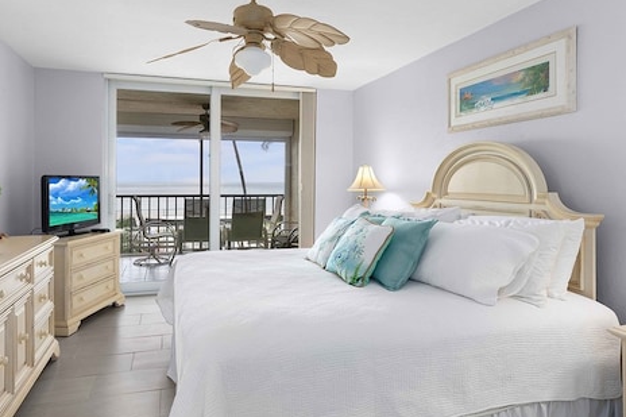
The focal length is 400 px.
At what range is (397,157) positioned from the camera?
4.16 metres

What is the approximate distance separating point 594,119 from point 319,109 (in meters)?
3.01

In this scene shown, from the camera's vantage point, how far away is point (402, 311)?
5.75 ft

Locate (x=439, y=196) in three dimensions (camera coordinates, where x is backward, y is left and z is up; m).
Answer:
(-3.32, -1.00, 0.11)

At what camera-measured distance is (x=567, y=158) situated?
100 inches

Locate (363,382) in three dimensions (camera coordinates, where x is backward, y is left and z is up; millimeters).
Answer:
(-1475, -172, -621)

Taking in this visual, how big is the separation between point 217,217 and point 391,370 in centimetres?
350

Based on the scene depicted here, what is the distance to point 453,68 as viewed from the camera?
3.37 meters

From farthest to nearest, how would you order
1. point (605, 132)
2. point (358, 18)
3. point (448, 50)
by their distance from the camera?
point (448, 50) > point (358, 18) > point (605, 132)

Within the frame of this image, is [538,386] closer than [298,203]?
Yes

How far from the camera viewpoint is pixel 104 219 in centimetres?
418

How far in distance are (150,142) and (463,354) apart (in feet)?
13.4

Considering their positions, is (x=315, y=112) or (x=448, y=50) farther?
(x=315, y=112)

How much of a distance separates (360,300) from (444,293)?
1.48 feet

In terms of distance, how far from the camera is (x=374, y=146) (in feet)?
15.0

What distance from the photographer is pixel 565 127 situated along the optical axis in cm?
254

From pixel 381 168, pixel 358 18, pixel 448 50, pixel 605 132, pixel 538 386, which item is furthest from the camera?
pixel 381 168

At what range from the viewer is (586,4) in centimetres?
240

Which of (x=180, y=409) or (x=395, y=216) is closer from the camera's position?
(x=180, y=409)

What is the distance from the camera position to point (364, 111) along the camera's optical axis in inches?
188

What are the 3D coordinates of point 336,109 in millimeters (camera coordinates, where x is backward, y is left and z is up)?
(-4981, -274, 1242)

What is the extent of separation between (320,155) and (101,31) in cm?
280

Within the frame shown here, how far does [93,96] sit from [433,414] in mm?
4182
